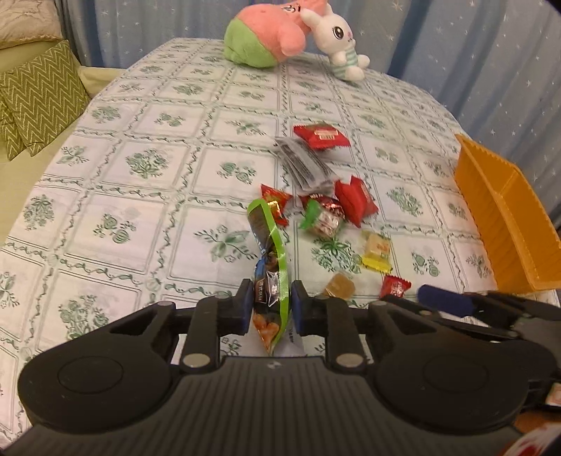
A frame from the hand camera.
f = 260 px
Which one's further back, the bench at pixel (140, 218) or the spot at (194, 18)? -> The spot at (194, 18).
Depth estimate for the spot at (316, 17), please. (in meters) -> I'd say 0.394 meters.
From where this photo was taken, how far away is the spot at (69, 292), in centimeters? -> Depth: 15.8 centimeters.
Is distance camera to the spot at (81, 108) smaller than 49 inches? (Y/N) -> Y.
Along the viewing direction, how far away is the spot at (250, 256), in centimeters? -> I'd say 21.3 centimeters.
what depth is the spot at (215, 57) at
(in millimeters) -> That's 475 millimeters.
